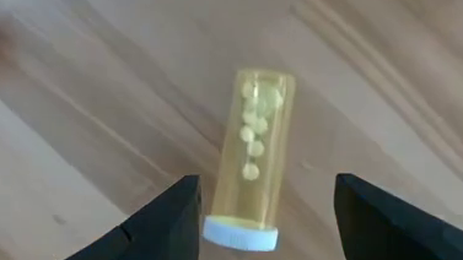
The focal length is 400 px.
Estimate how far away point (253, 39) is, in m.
0.161
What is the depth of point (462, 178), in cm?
15.7
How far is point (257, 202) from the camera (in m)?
0.156
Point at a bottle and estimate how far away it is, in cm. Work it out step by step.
Pixel: (241, 227)
Opposite edges: (238, 248), (264, 69)
Apparent size = √((264 - 238)² + (248 - 69)²) = 181 px
Actual size ≈ 7.0 cm
Depth = focal length × actual size / apparent size = 400 × 7.0 / 181 = 15.5 cm
